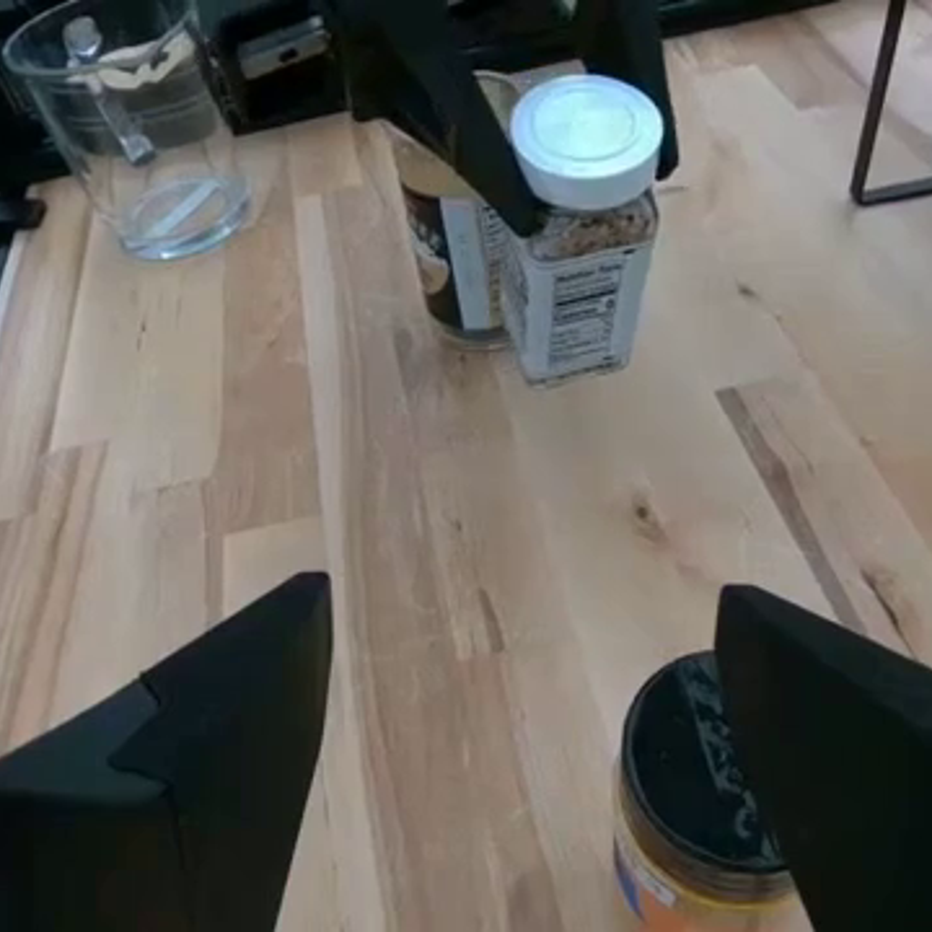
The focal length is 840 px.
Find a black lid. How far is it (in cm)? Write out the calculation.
Location: (682, 767)
Endpoints: (653, 675), (720, 869)
Size in pixels = √((720 - 653)² + (869 - 675)²) = 205 px
True size ≈ 3.9 cm
Depth = focal length × true size / size in pixels = 840 × 3.9 / 205 = 16.0 cm
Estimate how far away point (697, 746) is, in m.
0.17
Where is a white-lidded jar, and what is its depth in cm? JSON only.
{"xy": [588, 128], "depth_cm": 24.4}
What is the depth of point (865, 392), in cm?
35.9
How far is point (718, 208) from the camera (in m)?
0.45
